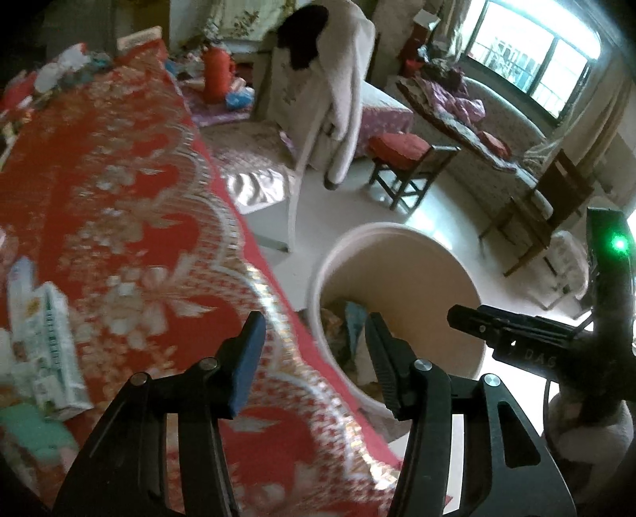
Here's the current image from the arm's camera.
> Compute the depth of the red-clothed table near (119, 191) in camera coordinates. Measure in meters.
It's roughly 0.23 m from the lens.
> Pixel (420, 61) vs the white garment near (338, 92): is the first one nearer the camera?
no
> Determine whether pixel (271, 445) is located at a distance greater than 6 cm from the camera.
yes
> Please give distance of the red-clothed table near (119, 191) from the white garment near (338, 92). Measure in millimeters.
~498 mm
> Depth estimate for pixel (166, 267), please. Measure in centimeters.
Estimated at 20 cm.
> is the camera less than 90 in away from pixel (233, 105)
yes
